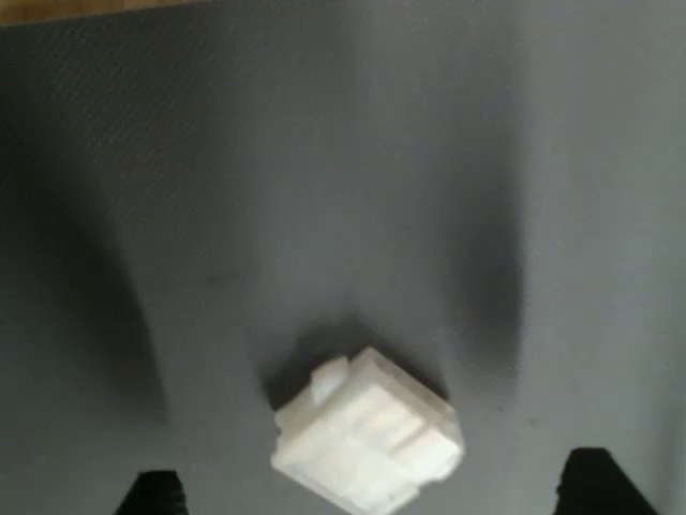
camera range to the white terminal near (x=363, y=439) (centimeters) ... 11.1
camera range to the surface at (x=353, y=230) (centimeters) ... 10.3
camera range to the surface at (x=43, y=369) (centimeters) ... 11.2
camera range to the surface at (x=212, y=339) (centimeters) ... 11.2
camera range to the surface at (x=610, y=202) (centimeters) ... 10.3
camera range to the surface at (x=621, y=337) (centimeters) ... 11.8
